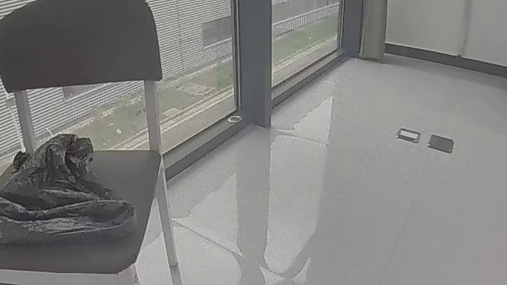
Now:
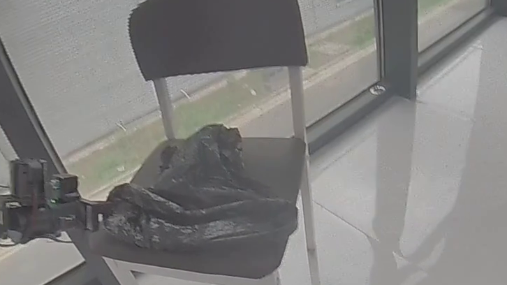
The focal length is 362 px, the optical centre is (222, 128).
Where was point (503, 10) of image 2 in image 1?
[352, 51]
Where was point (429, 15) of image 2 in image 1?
[289, 59]
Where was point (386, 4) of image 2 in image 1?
[242, 38]
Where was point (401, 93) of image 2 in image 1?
[256, 122]
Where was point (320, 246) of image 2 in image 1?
[182, 262]
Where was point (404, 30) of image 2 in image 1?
[259, 64]
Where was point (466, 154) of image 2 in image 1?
[318, 174]
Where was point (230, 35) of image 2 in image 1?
[91, 53]
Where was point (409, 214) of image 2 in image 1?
[266, 229]
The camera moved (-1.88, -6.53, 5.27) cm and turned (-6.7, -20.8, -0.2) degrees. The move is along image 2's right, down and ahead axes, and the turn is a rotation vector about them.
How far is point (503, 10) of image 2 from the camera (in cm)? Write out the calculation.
Same point in image 1: (352, 51)
Lens distortion: too large to triangulate
Depth ≈ 217.5 cm
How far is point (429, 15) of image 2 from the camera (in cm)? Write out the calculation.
Same point in image 1: (289, 59)
Lens distortion: too large to triangulate
Depth ≈ 174.8 cm
